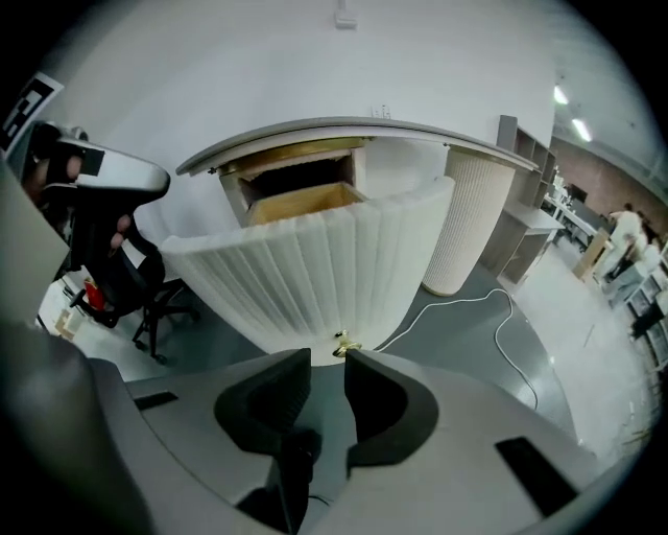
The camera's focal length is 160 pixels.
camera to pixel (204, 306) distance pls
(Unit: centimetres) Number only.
90.5
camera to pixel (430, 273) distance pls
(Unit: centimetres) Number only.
72.6
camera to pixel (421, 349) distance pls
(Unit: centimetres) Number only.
61.2
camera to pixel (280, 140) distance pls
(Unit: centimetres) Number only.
15.7
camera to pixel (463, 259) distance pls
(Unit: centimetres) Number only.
58.8
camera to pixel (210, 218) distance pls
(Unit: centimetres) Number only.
75.5
